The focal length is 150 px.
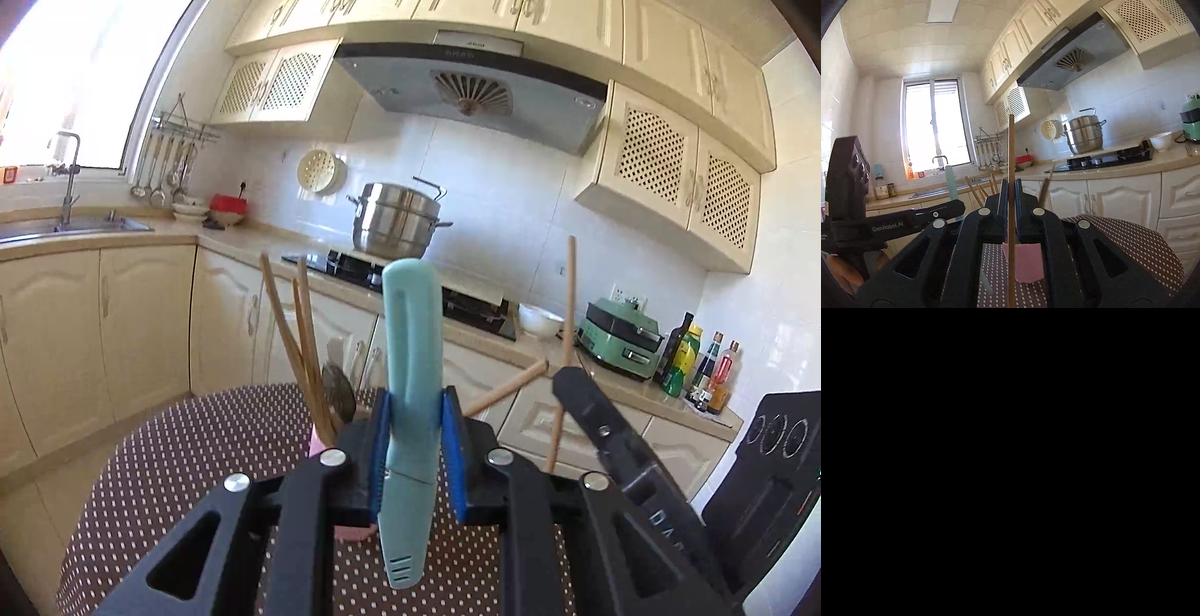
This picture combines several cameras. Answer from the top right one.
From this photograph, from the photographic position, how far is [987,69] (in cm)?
181.5

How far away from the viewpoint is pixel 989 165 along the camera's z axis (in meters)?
1.870

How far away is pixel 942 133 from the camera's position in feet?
5.878

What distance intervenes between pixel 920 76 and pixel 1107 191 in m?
2.459

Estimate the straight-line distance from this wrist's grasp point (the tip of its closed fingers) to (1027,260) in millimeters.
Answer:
180

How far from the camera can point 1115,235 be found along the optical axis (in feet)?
0.798

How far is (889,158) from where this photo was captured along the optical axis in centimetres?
130.1

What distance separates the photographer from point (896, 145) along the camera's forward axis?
138.5 cm

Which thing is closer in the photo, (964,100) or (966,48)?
(966,48)

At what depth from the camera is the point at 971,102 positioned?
1.958 m

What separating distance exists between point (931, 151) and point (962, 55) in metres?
1.327

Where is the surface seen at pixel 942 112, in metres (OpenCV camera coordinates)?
(-0.960, -0.479, 1.844)

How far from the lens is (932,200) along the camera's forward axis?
39.72 inches

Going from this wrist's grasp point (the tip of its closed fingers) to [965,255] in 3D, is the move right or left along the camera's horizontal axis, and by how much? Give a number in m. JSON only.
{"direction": "left", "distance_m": 0.021}

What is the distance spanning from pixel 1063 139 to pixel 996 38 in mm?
1472

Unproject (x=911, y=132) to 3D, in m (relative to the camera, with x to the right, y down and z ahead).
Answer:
(-1.307, -0.177, 1.588)

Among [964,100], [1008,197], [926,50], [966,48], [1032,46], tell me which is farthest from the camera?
[964,100]

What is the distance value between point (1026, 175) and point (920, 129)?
4.846 feet

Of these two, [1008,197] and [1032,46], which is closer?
[1008,197]

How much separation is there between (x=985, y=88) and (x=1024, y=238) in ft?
6.915

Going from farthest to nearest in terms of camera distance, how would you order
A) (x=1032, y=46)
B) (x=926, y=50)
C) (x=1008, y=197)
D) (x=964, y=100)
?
(x=964, y=100), (x=926, y=50), (x=1032, y=46), (x=1008, y=197)

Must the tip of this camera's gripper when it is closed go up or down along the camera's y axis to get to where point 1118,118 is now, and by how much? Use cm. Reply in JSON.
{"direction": "up", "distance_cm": 26.3}

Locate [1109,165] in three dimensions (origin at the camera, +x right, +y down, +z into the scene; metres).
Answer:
(0.524, 0.103, 0.648)

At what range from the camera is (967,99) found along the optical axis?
1936 mm

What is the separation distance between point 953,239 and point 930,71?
226.3 cm

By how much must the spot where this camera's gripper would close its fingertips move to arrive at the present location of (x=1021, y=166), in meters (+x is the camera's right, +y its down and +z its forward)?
(0.129, 0.216, 1.705)
